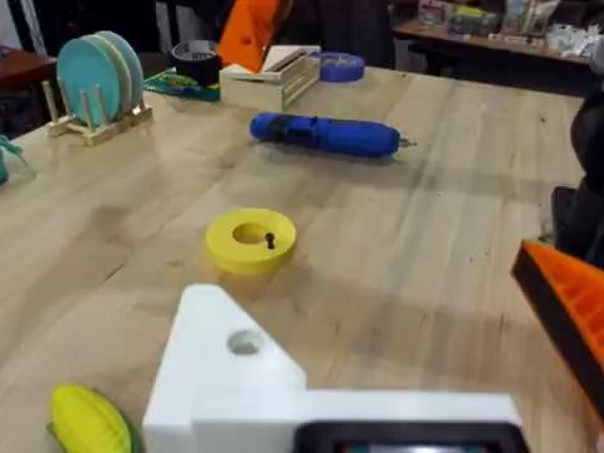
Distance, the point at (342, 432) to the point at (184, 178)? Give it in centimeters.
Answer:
My estimate is 51.7 centimeters.
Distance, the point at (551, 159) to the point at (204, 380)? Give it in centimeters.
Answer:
My estimate is 65.1 centimeters.
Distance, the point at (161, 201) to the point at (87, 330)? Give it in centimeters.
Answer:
My estimate is 19.5 centimeters.
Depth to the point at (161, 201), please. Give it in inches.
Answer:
The depth is 20.8 inches.
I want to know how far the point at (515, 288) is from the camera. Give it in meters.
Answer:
Close to 0.420 meters.
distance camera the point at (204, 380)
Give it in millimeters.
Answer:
117 millimeters from the camera.
